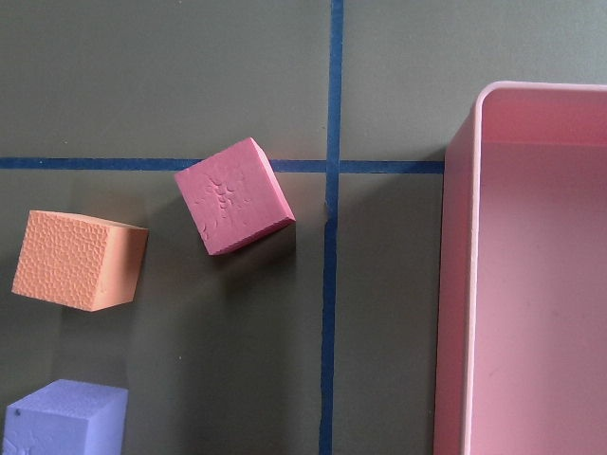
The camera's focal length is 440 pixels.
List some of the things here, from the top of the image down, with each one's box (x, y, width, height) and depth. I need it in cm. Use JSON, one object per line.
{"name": "pink plastic bin", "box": [434, 82, 173, 373], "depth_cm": 33.5}
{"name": "pink cube", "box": [175, 137, 120, 118], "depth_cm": 29.8}
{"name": "pink cube", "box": [12, 210, 136, 101], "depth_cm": 30.2}
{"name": "purple cube", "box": [2, 379, 126, 76], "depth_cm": 30.2}

